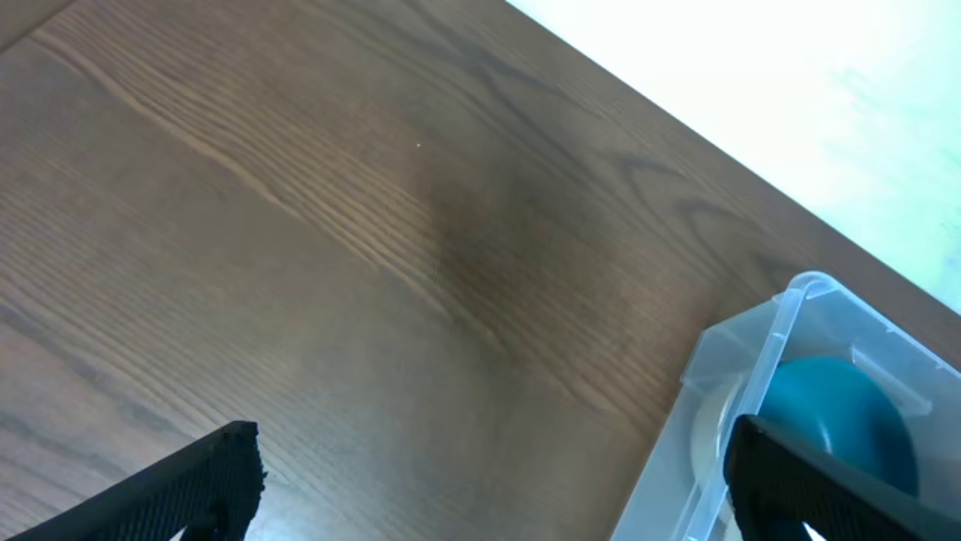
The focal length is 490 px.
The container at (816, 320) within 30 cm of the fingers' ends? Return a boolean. False
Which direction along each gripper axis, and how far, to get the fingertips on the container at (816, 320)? Right 28.3 cm / down 14.6 cm / forward 28.0 cm
